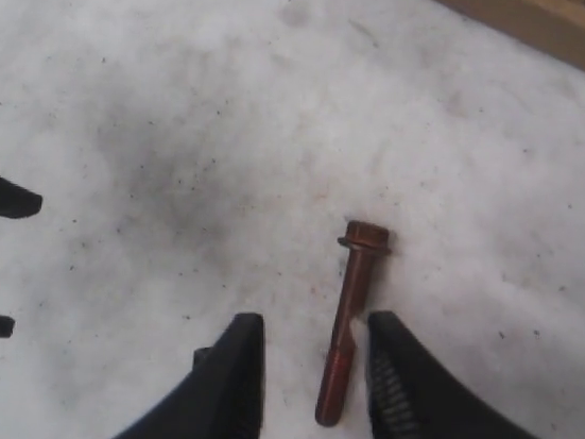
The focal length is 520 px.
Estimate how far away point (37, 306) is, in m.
0.238
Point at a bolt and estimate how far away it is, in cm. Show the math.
Position in the image: (347, 314)
Edge pixels: (342, 411), (367, 223)
Apparent span = √((367 − 342)² + (411 − 223)²) = 190 px
Actual span ≈ 7.1 cm
Distance = focal length × actual span ÷ apparent span = 520 × 7.1 ÷ 190 = 19.4 cm
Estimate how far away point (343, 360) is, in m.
0.188
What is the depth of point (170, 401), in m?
0.080
